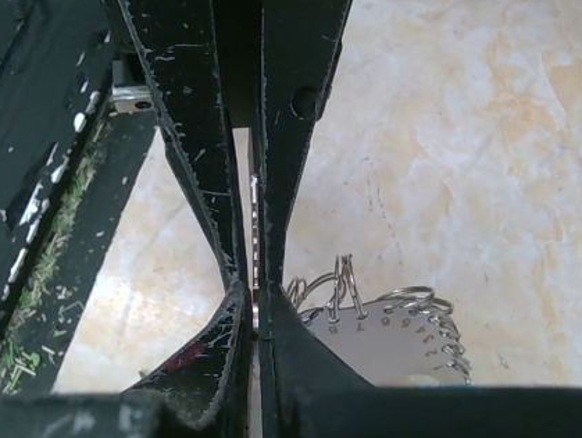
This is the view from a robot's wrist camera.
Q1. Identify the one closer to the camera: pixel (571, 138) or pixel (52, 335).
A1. pixel (52, 335)

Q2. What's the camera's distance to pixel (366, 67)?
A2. 35.2 centimetres

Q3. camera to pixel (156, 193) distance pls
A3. 31.4 centimetres

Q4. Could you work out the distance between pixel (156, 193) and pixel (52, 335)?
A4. 9.9 centimetres

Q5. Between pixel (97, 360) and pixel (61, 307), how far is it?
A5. 4.3 centimetres

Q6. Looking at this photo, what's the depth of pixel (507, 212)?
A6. 33.1 centimetres

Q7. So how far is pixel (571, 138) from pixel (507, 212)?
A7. 7.0 centimetres

